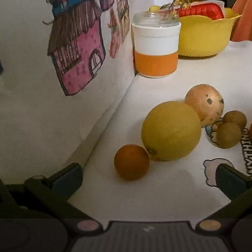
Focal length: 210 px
> Where along the depth axis is the spotted tan fruit at x=204, y=104, counting from the camera?
around 0.231 metres
> Range to the small orange at x=131, y=165?
around 0.181 metres
> How wide must the gripper open to fit around the small orange at x=131, y=165?
around 0.033 metres
